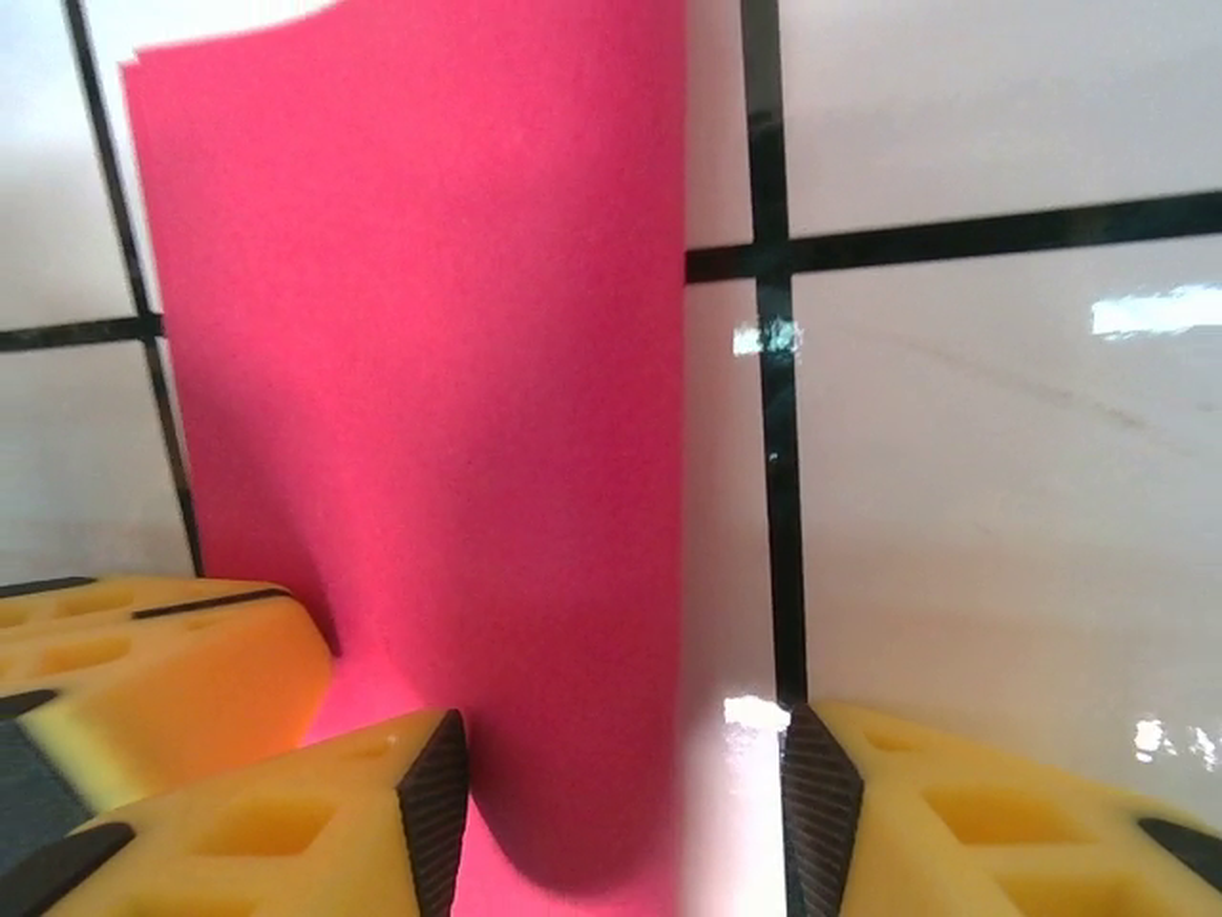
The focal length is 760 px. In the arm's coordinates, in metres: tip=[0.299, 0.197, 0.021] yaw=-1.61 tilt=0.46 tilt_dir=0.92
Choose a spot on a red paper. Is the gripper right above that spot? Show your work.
Red paper: at (413, 201)
Where the gripper would land: (645, 718)
Error right in the image ≈ -0.029 m
Error up in the image ≈ 0.066 m
Image right, in the arm's axes = (cos(yaw), sin(yaw)) = (cos(-1.61), sin(-1.61)) = (-0.039, -0.999)
Image up, in the arm's axes = (-sin(yaw), cos(yaw)) = (0.999, -0.039)
Move = error right · image right + error up · image up = -0.029 · (-0.039, -0.999) + 0.066 · (0.999, -0.039) = (0.067, 0.026) m
Target = tip + move = (0.299, 0.197) + (0.067, 0.026) = (0.366, 0.223) m
Distance to move = √(0.067² + 0.026²) = 0.072 m
Lined up (within 0.02 m)? 0.072 ≥ 0.02, so no
